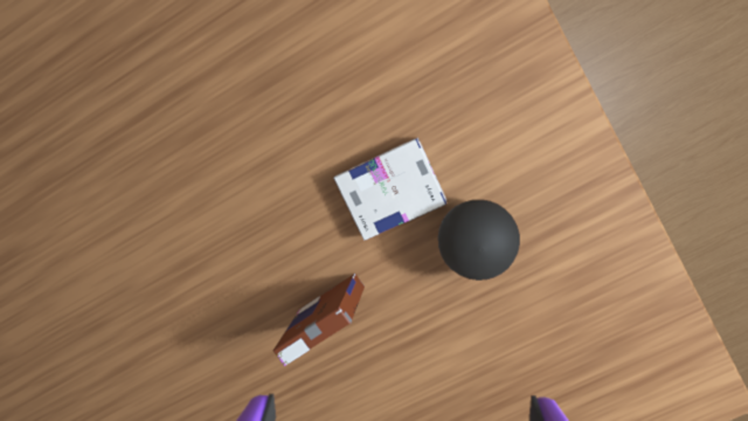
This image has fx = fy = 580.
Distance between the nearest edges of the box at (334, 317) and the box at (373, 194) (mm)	32
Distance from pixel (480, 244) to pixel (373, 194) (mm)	88
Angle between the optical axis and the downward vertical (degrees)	12
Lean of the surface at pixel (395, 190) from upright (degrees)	90
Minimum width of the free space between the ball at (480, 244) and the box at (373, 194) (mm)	6
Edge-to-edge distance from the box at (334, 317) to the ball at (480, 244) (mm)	67
